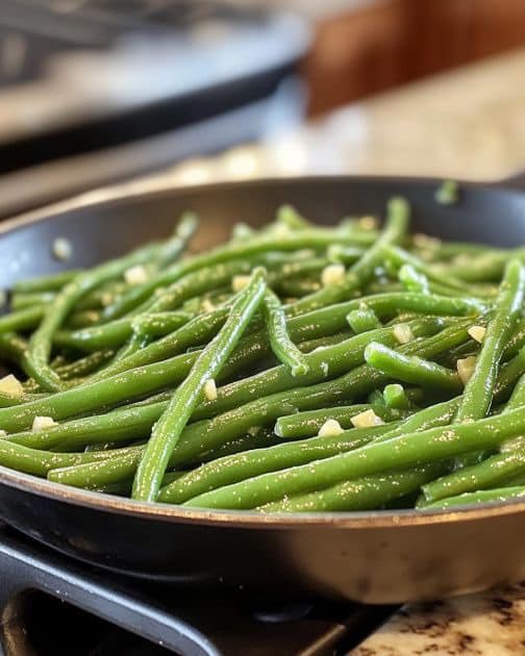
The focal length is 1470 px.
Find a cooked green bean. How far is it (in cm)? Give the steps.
Position in the image: (256, 415)
Edges: (59, 481), (463, 337)
Size in the image = √((463 - 59)² + (481 - 337)²) = 429 px
Actual size ≈ 12.5 cm
Distance = focal length × actual size / size in the image = 1470 × 12.5 / 429 = 42.8 cm
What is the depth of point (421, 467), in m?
0.41
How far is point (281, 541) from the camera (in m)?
0.37
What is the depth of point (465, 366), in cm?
44.3
